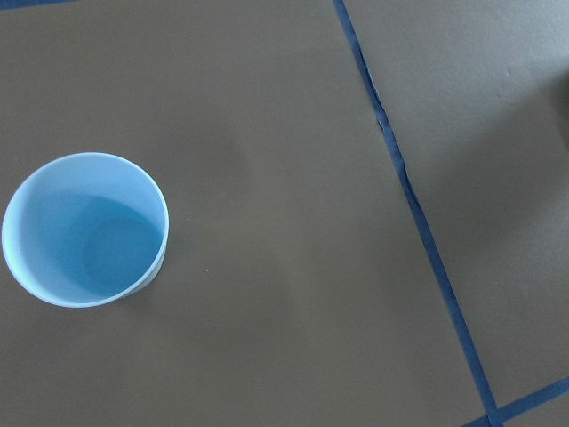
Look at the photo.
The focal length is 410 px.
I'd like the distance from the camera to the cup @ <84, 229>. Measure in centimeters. 26.9 centimeters.
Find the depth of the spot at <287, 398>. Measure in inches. 11.0 inches.
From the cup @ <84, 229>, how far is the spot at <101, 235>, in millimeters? 13 millimeters.
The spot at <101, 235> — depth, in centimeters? 27.9 centimeters.
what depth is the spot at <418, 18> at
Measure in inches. 14.9 inches.
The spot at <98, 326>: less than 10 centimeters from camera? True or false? False.
